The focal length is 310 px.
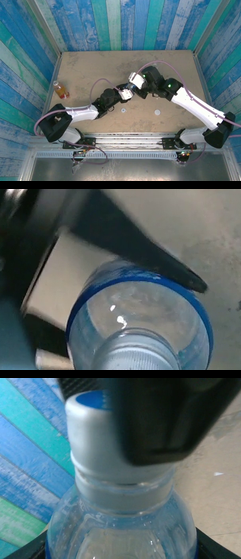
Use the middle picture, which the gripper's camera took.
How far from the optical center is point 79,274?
0.349m

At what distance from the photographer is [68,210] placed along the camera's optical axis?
0.355 ft

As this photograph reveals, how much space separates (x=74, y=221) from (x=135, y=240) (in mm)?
25

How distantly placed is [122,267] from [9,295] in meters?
0.047

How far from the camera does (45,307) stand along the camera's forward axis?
333mm

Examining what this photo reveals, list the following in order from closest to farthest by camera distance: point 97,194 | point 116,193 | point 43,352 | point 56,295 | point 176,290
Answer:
1. point 97,194
2. point 176,290
3. point 43,352
4. point 56,295
5. point 116,193

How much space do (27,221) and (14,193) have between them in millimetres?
11

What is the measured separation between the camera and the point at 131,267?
13.4cm

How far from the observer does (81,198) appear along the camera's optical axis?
0.107 meters

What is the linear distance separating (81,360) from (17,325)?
5.6cm

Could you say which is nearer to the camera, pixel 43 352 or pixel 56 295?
pixel 43 352

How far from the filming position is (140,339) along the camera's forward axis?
4.06 inches

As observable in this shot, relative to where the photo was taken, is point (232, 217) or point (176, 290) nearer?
point (176, 290)

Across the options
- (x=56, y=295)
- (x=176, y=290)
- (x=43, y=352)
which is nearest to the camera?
(x=176, y=290)

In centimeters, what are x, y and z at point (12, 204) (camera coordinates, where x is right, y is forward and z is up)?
(-3.8, 10.9, 2.6)

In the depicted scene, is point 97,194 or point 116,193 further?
point 116,193

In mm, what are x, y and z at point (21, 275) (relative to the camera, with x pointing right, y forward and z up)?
(-36, 115, 2)

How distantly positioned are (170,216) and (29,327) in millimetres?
274

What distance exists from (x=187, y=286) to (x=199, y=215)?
281 millimetres

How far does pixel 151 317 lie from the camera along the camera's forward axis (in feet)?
0.417

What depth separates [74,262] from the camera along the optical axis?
35.1cm

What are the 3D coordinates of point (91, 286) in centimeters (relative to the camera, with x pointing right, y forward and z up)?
(-1.2, 12.9, -0.3)

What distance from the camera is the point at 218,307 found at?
364mm
